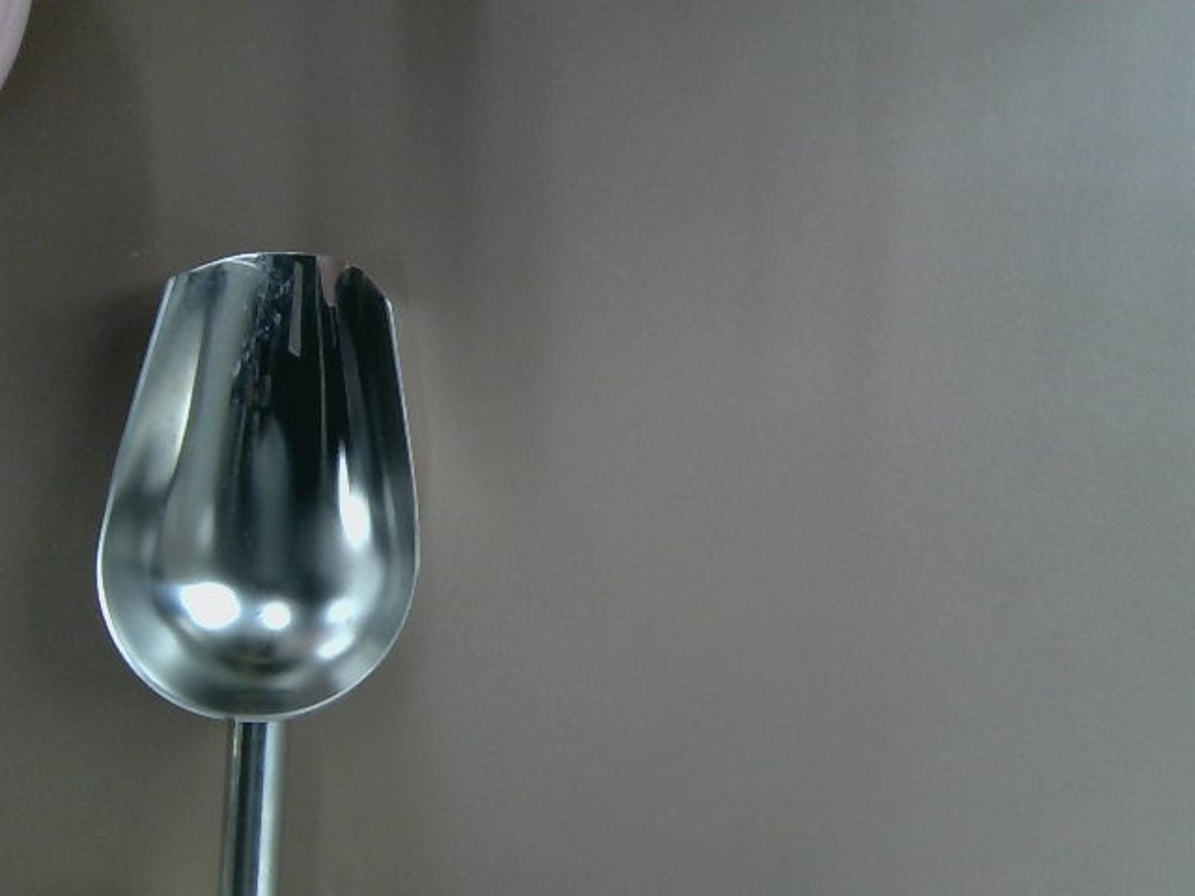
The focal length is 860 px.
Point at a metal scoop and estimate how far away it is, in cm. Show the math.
Location: (264, 506)
Edge pixels: (98, 574), (417, 574)
Size in pixels = 417 - 98 = 319 px
Physical size ≈ 9.6 cm
Depth = focal length * physical size / size in pixels = 860 * 9.6 / 319 = 25.9 cm
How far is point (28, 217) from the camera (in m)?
0.281
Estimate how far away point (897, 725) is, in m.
0.338
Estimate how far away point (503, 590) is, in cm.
31.6
